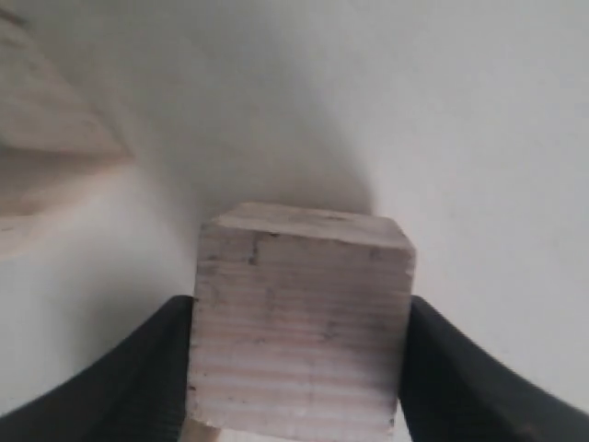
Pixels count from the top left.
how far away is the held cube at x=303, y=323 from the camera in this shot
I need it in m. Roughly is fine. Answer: Approx. 0.10 m.
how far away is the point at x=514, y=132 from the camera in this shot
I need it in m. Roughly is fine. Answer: Approx. 0.15 m.
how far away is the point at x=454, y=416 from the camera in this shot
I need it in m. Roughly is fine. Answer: Approx. 0.08 m.
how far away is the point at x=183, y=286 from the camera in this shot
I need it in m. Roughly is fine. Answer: Approx. 0.17 m.
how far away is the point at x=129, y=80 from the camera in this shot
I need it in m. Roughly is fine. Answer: Approx. 0.16 m.
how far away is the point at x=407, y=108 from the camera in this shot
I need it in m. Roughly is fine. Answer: Approx. 0.15 m.
